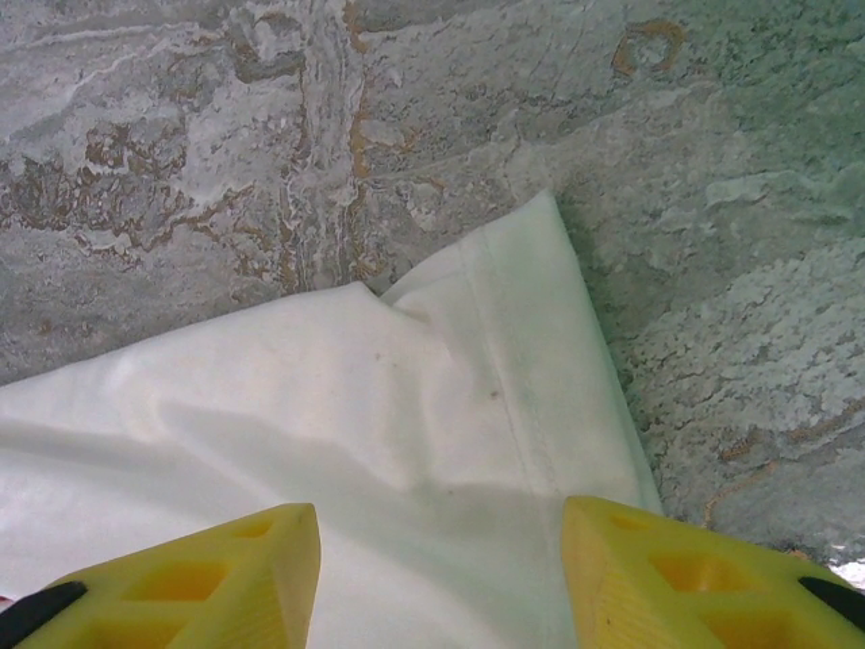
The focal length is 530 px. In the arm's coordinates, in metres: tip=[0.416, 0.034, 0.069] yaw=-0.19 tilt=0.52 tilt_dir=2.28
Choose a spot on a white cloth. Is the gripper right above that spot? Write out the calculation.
White cloth: at (437, 413)
Spot straight below the gripper: (515, 437)
Gap right in the image ≈ -0.022 m
Gap up in the image ≈ 0.004 m
Image right, in the arm's axes = (cos(yaw), sin(yaw)) = (cos(-0.19), sin(-0.19)) = (0.982, -0.189)
Image up, in the arm's axes = (-sin(yaw), cos(yaw)) = (0.189, 0.982)
Move = gap right × image right + gap up × image up = -0.022 × (0.982, -0.189) + 0.004 × (0.189, 0.982) = (-0.021, 0.008) m
Goal = tip + move = (0.416, 0.034) + (-0.021, 0.008) = (0.395, 0.042) m
Distance to move = √((-0.021)² + 0.008²) = 0.022 m
Lined up (within 0.02 m)? 0.022 ≥ 0.02, so no
